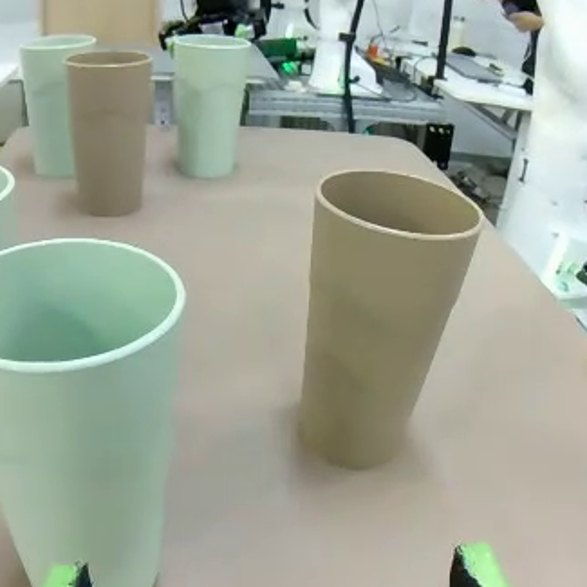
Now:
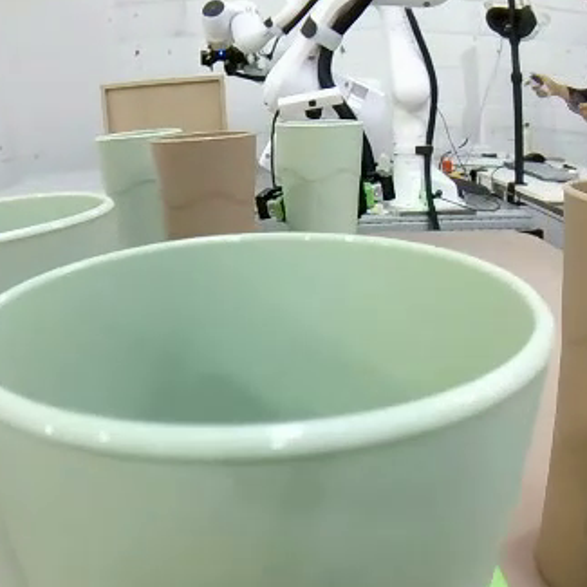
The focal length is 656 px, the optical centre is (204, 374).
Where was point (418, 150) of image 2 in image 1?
[341, 37]
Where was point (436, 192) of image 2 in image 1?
[353, 77]
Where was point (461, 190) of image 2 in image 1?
[381, 77]
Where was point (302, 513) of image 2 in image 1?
[53, 397]
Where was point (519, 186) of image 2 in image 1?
[438, 81]
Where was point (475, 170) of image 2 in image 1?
[401, 57]
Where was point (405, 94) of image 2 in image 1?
out of view
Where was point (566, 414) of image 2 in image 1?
[315, 333]
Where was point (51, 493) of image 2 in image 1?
out of view
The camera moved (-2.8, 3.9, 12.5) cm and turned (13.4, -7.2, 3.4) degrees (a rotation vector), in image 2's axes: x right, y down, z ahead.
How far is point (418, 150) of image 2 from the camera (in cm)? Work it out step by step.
In image 1: (341, 37)
Lens distortion: too large to triangulate
Estimated depth ≈ 178.2 cm
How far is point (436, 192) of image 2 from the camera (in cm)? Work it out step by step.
In image 1: (353, 77)
Lens distortion: too large to triangulate
Estimated depth ≈ 180.4 cm
